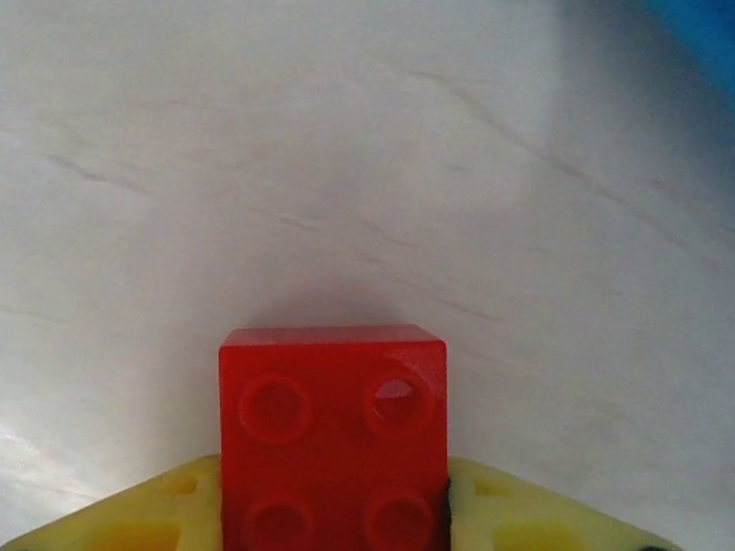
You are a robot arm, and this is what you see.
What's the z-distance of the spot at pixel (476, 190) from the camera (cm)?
~10.1 cm
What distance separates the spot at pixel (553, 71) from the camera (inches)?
~4.0 in
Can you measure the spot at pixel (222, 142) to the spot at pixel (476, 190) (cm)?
~4.5 cm
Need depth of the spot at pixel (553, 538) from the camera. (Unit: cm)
~6.7 cm
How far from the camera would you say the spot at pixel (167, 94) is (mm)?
~91 mm
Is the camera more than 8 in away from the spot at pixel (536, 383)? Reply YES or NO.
NO
